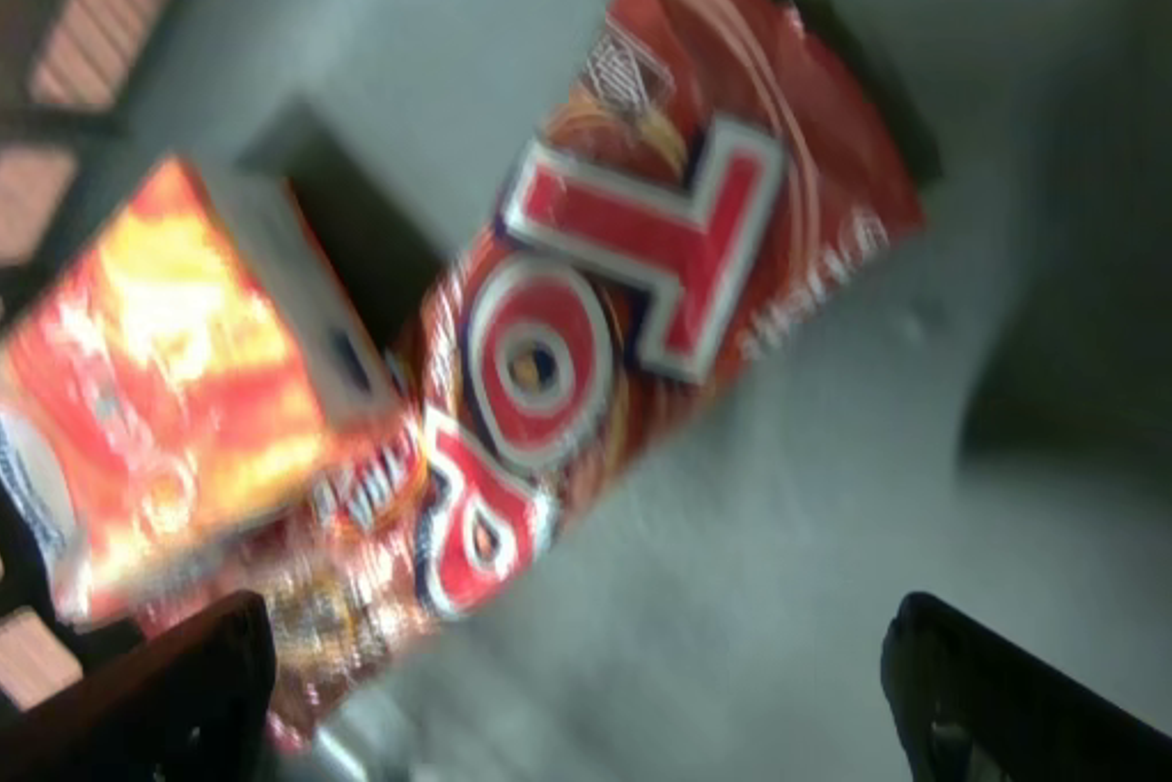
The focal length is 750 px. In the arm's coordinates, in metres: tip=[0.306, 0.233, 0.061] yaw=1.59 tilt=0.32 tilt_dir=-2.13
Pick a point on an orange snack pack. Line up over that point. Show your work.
Orange snack pack: pixel (180, 388)
Going straight down, the gripper lands at: (625, 507)
Error right in the image: about -0.067 m
Error up in the image: about 0.023 m
Image right, in the arm's axes = (cos(yaw), sin(yaw)) = (cos(1.59), sin(1.59)) = (-0.019, 1.000)
Image up, in the arm's axes = (-sin(yaw), cos(yaw)) = (-1.000, -0.019)
Move = error right * image right + error up * image up = -0.067 * (-0.019, 1.000) + 0.023 * (-1.000, -0.019) = (-0.022, -0.067) m
Target = tip + move = (0.306, 0.233) + (-0.022, -0.067) = (0.284, 0.166) m
Distance to move = sqrt((-0.022)^2 + (-0.067)^2) = 0.071 m
Already lined up (within 0.02 m)? 0.071 >= 0.02, so no
